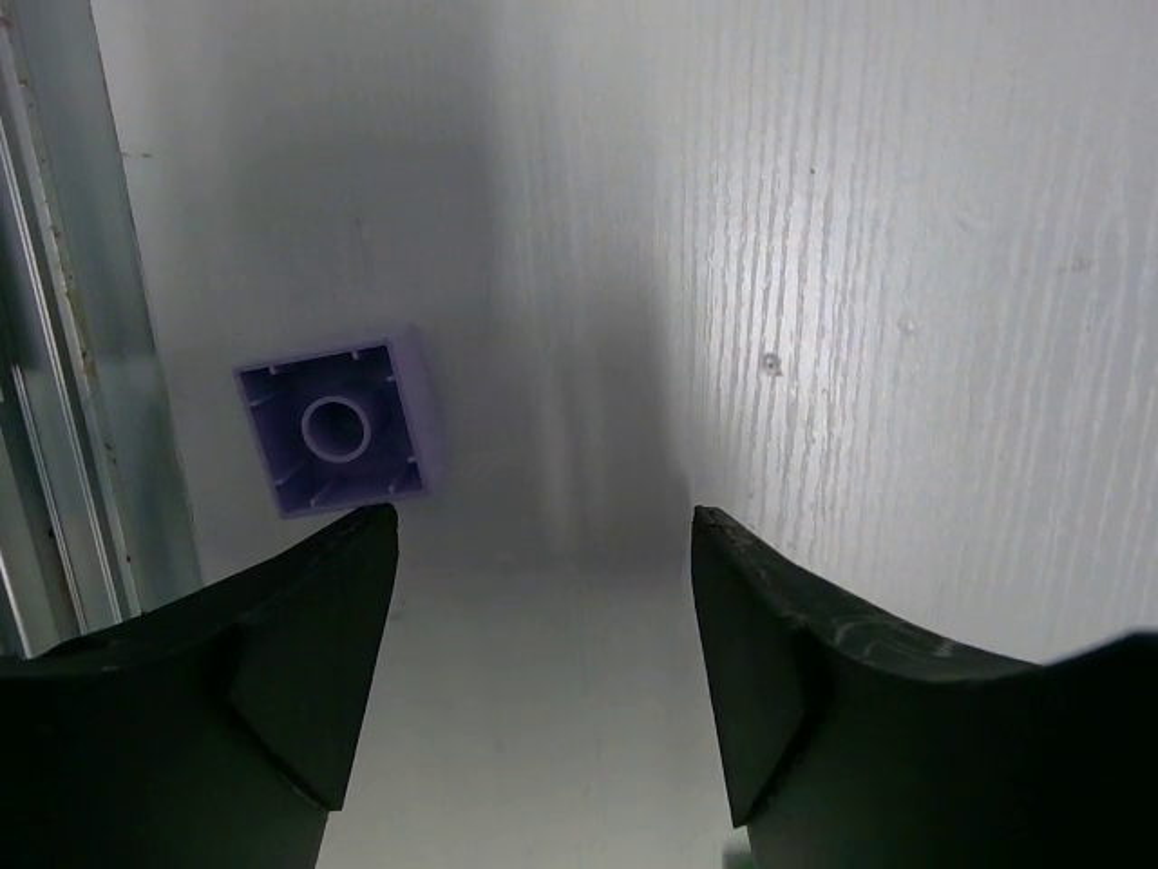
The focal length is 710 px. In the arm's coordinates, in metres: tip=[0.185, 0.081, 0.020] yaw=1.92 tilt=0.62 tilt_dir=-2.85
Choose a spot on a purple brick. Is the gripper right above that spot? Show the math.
Purple brick: at (348, 433)
Spot straight below the gripper: (540, 499)
Offset right in the image ≈ -0.042 m
Offset up in the image ≈ 0.017 m
Image right, in the arm's axes = (cos(yaw), sin(yaw)) = (cos(1.92), sin(1.92)) = (-0.342, 0.940)
Image up, in the arm's axes = (-sin(yaw), cos(yaw)) = (-0.940, -0.342)
Move = offset right * image right + offset up * image up = -0.042 * (-0.342, 0.940) + 0.017 * (-0.940, -0.342) = (-0.002, -0.045) m
Target = tip + move = (0.185, 0.081) + (-0.002, -0.045) = (0.183, 0.036) m
Length of the move = sqrt((-0.002)^2 + (-0.045)^2) = 0.045 m
Lined up (within 0.02 m)? 0.045 >= 0.02, so no
